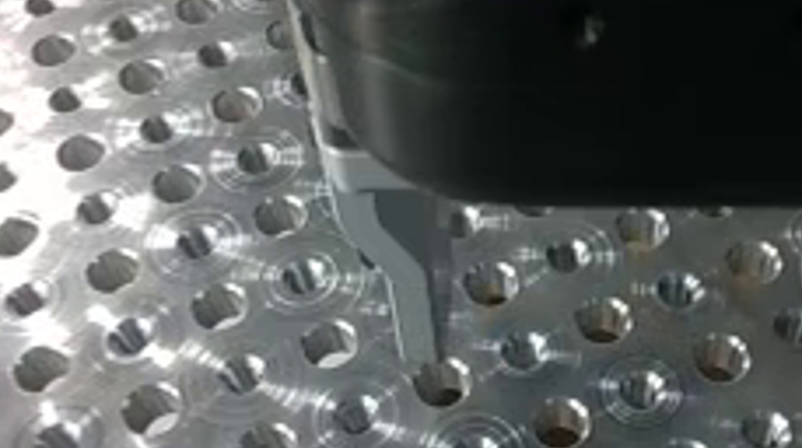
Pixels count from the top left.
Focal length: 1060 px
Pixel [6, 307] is 0 millimetres above the table.
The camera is 152 millimetres above the table.
